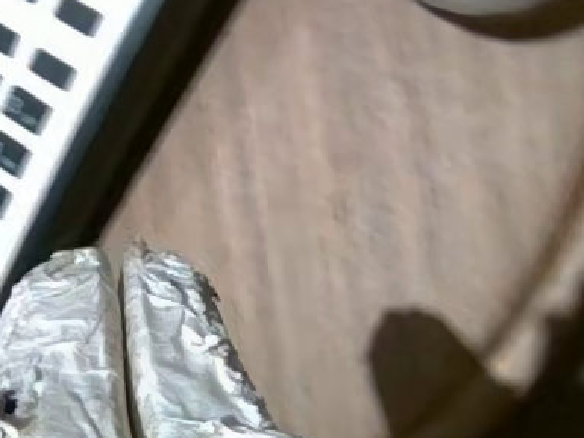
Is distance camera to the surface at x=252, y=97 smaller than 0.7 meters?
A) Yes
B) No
A) Yes
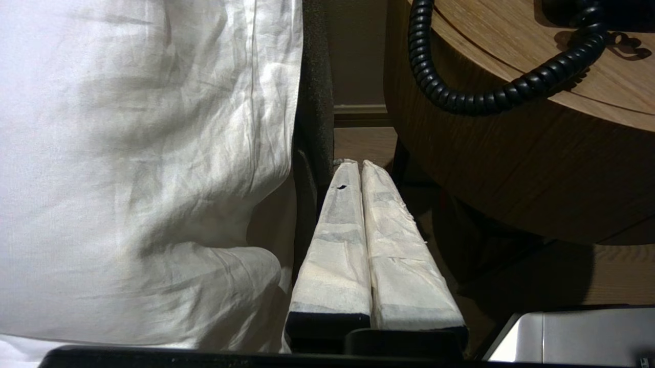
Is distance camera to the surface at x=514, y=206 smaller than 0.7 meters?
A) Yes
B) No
A) Yes
